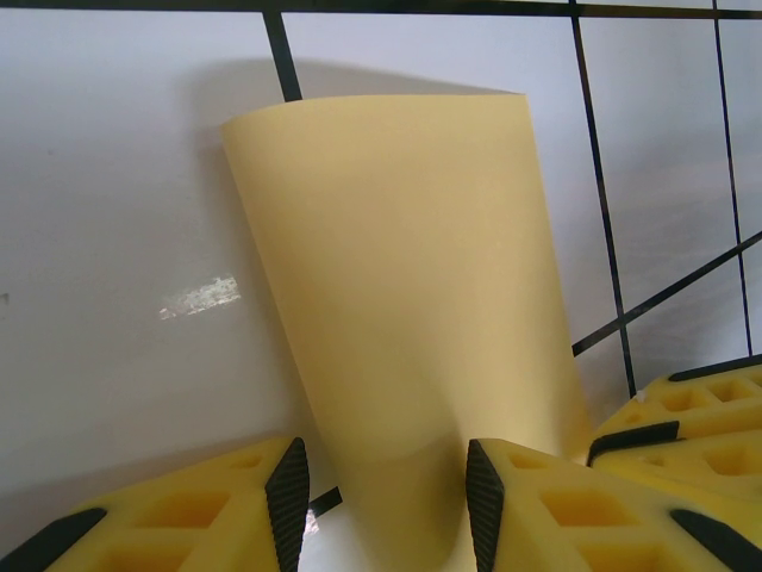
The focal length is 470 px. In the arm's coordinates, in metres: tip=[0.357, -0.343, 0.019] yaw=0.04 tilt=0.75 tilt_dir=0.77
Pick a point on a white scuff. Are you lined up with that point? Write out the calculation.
White scuff: at (220, 292)
Going straight down, the gripper lands at: (385, 460)
Offset right in the picture ~ -0.030 m
Offset up in the picture ~ 0.033 m
Picture right, in the arm's axes = (cos(yaw), sin(yaw)) = (cos(0.04), sin(0.04)) = (0.999, 0.040)
Picture up, in the arm's axes = (-sin(yaw), cos(yaw)) = (-0.040, 0.999)
Move = offset right * picture right + offset up * picture up = -0.030 * (0.999, 0.040) + 0.033 * (-0.040, 0.999) = (-0.031, 0.032) m
Target = tip + move = (0.357, -0.343) + (-0.031, 0.032) = (0.326, -0.311) m
Distance to move = sqrt((-0.031)**2 + 0.032**2) = 0.045 m
Lined up (within 0.02 m)? 0.045 >= 0.02, so no
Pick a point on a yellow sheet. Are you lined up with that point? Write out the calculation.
Yellow sheet: at (395, 207)
Going straight down, the gripper lands at: (385, 460)
Offset right in the picture ~ 0.002 m
Offset up in the picture ~ 0.051 m
Picture right, in the arm's axes = (cos(yaw), sin(yaw)) = (cos(0.04), sin(0.04)) = (0.999, 0.040)
Picture up, in the arm's axes = (-sin(yaw), cos(yaw)) = (-0.040, 0.999)
Move = offset right * picture right + offset up * picture up = 0.002 * (0.999, 0.040) + 0.051 * (-0.040, 0.999) = (0.000, 0.051) m
Target = tip + move = (0.357, -0.343) + (0.000, 0.051) = (0.357, -0.292) m
Distance to move = sqrt(0.000**2 + 0.051**2) = 0.051 m
Lined up (within 0.02 m)? 0.051 >= 0.02, so no
